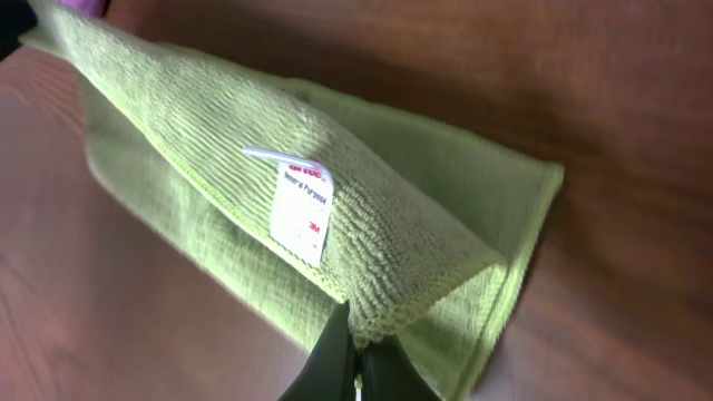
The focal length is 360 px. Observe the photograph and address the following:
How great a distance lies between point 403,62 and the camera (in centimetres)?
16.8

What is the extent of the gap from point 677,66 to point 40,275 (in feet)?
1.736

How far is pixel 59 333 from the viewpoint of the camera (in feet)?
1.140

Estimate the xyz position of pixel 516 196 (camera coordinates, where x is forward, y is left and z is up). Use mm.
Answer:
(136, -62, 1)

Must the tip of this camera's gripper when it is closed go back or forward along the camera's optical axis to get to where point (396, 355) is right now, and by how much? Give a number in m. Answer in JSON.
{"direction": "back", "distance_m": 0.029}

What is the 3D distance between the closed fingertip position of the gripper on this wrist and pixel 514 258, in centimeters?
7.3

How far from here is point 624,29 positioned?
4.86 inches

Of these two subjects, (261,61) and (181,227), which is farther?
(181,227)

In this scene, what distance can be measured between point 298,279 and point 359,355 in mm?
120

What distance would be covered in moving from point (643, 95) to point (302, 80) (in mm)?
152

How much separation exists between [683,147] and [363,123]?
11.9 centimetres

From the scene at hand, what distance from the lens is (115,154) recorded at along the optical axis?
0.301 m

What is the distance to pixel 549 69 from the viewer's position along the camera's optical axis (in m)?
0.135

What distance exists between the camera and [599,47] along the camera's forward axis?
5.00 inches

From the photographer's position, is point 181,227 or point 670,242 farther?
point 181,227

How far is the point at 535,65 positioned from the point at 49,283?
1.536 ft

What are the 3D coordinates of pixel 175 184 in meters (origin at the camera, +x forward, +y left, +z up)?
(0.249, 0.123, 0.010)

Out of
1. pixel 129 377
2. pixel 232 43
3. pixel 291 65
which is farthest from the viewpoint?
pixel 129 377

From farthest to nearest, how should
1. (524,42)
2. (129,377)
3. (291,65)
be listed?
1. (129,377)
2. (291,65)
3. (524,42)

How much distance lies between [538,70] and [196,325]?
0.239 m

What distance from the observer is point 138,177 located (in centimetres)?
27.8

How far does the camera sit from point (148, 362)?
26.2 centimetres

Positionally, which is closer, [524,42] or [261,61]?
[524,42]

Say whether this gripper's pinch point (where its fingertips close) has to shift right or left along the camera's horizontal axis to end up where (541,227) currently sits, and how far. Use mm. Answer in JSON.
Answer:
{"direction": "right", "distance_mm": 70}

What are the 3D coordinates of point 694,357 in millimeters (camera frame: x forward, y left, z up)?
(109, -103, -48)

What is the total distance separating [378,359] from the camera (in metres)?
0.064

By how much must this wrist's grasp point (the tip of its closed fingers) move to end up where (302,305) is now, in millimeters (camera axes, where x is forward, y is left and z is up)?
(90, 26, -20)
